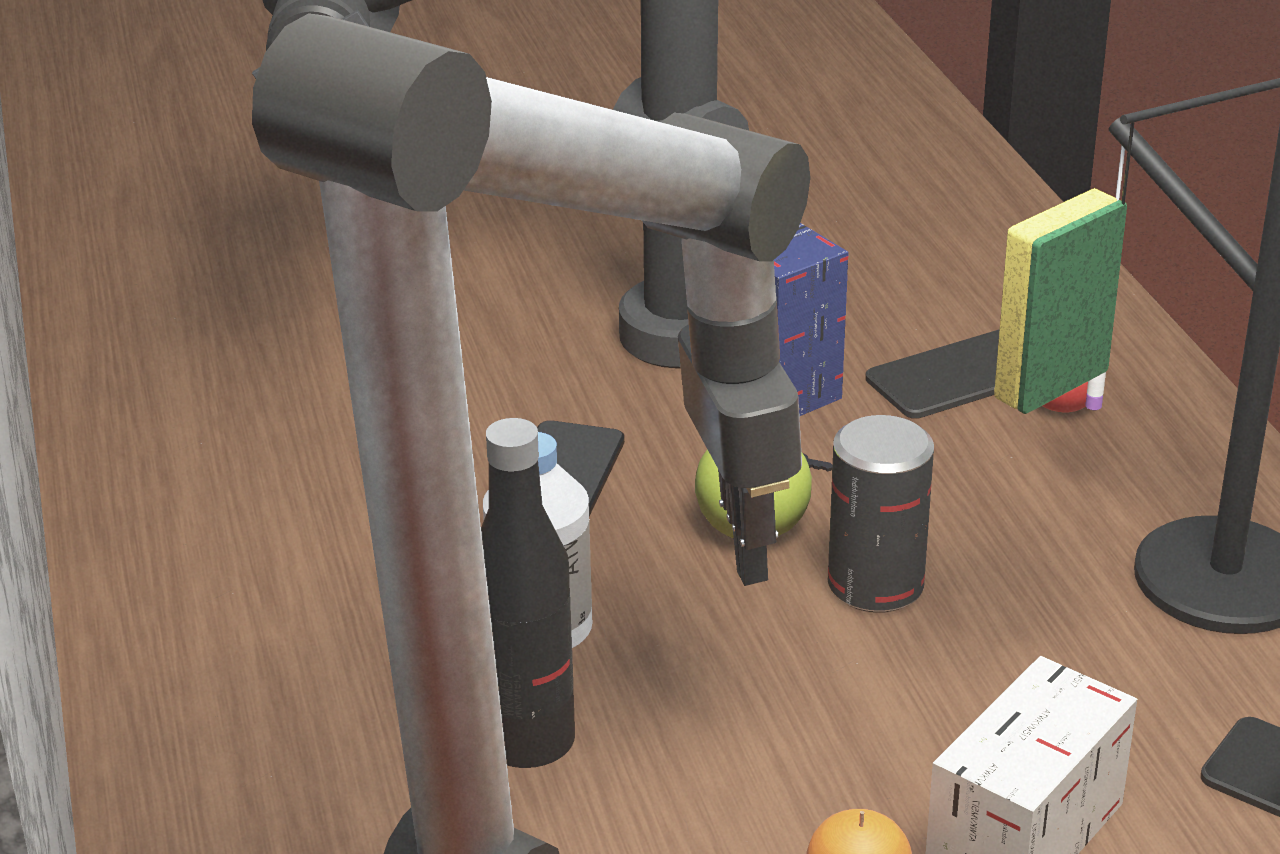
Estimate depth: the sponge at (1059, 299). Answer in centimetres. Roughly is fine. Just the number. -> 128
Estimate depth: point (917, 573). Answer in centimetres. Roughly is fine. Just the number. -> 152
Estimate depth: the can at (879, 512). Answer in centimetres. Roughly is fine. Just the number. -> 148
